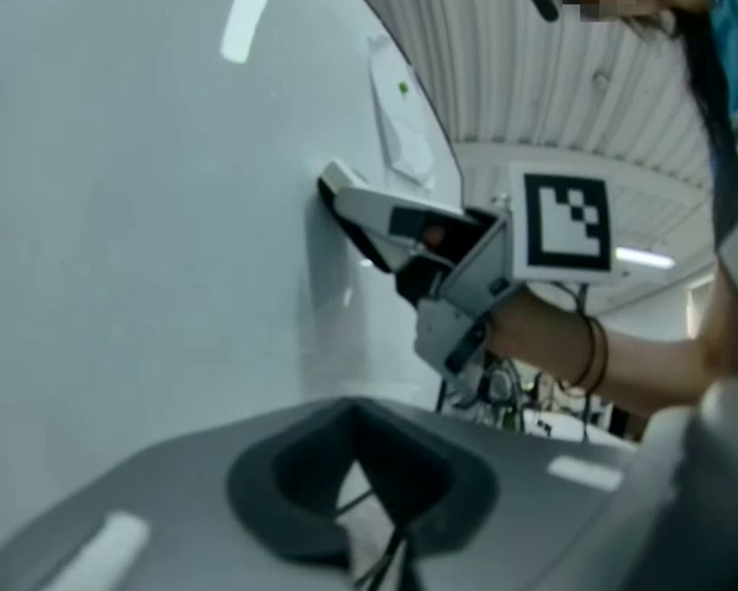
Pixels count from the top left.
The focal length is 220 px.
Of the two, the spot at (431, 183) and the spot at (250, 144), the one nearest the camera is the spot at (250, 144).
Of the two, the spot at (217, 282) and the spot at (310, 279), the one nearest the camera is the spot at (217, 282).
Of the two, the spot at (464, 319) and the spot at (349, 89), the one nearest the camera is the spot at (464, 319).
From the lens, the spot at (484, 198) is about 2384 millimetres away.
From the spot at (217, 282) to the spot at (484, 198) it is 2933 millimetres.
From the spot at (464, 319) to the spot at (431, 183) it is 388 millimetres.
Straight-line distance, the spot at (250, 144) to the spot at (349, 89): 183 millimetres.
